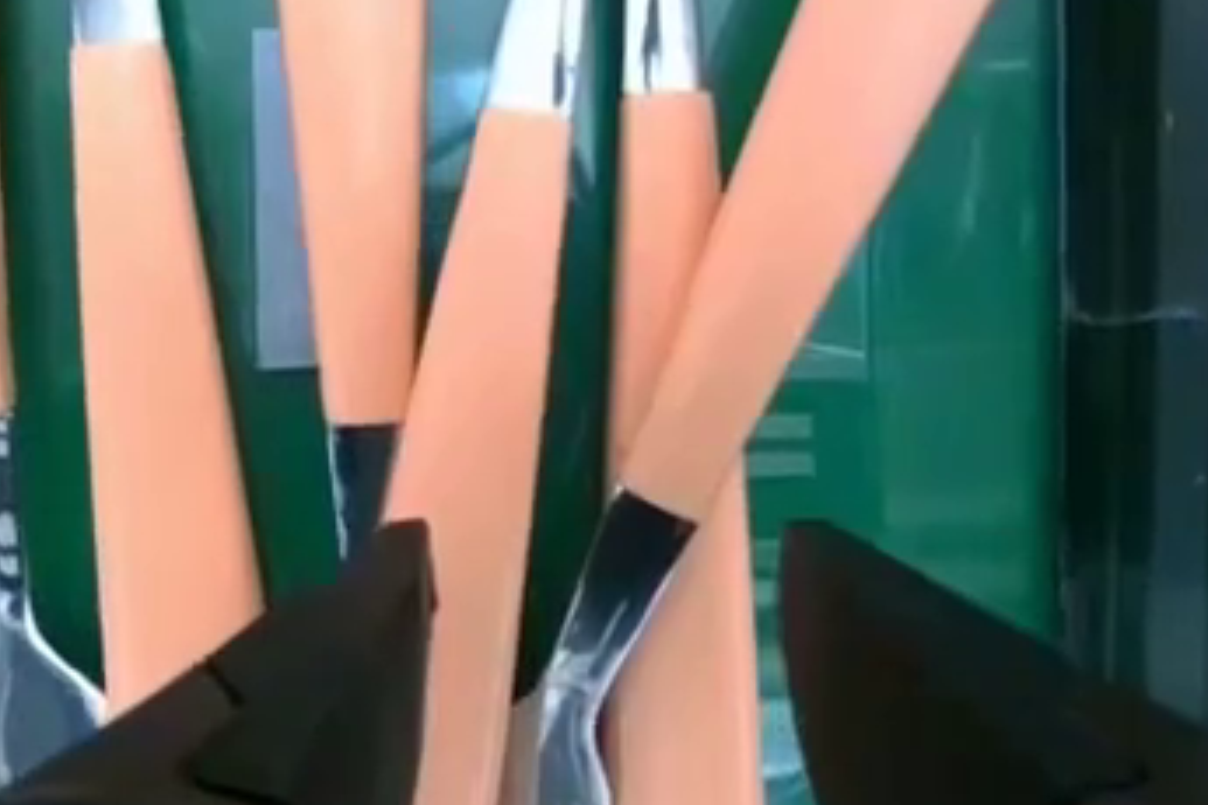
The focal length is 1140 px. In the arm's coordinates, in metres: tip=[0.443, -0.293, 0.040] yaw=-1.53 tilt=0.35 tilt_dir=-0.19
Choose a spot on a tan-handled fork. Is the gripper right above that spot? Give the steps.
Tan-handled fork: pixel (176, 551)
Spot straight below the gripper: (576, 553)
Gap right in the image ~ -0.042 m
Gap up in the image ~ 0.001 m
Image right, in the arm's axes = (cos(yaw), sin(yaw)) = (cos(-1.53), sin(-1.53)) = (0.041, -0.999)
Image up, in the arm's axes = (-sin(yaw), cos(yaw)) = (0.999, 0.041)
Move = gap right * image right + gap up * image up = -0.042 * (0.041, -0.999) + 0.001 * (0.999, 0.041) = (-0.001, 0.042) m
Target = tip + move = (0.443, -0.293) + (-0.001, 0.042) = (0.442, -0.251) m
Length of the move = sqrt((-0.001)**2 + 0.042**2) = 0.042 m
Lined up (within 0.02 m)? 0.042 >= 0.02, so no
